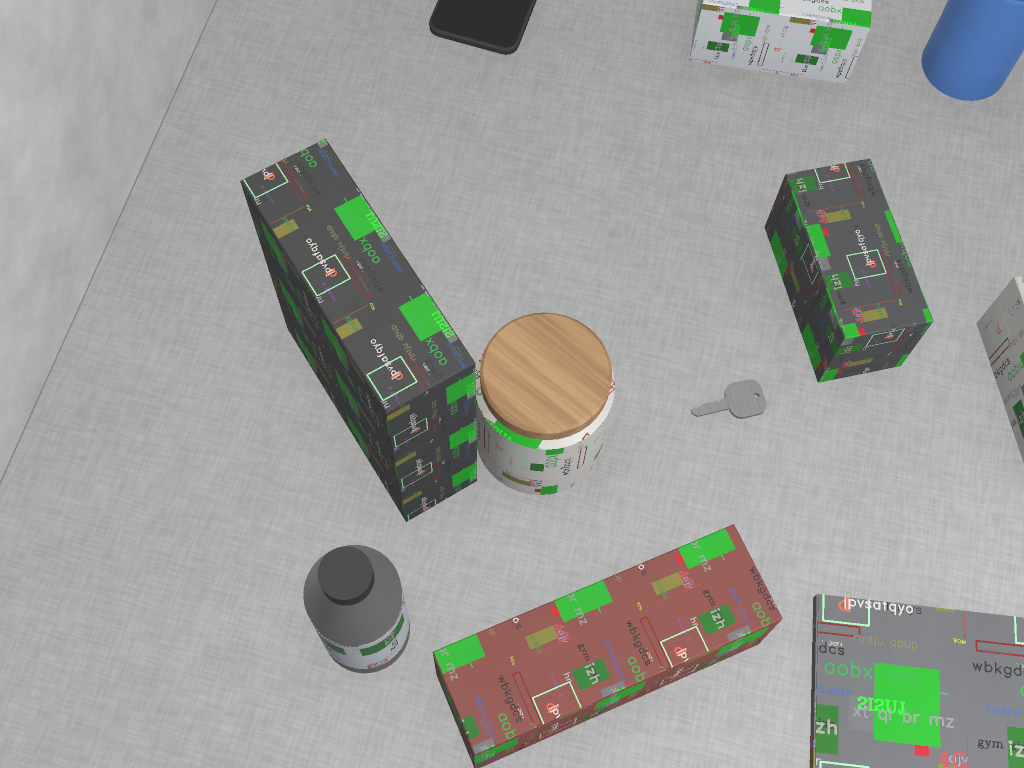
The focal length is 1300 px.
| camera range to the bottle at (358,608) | 72.1 cm |
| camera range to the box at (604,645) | 76.0 cm |
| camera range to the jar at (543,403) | 77.8 cm |
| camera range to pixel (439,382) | 69.2 cm |
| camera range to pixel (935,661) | 82.5 cm |
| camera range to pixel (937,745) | 80.5 cm |
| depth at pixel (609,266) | 94.5 cm |
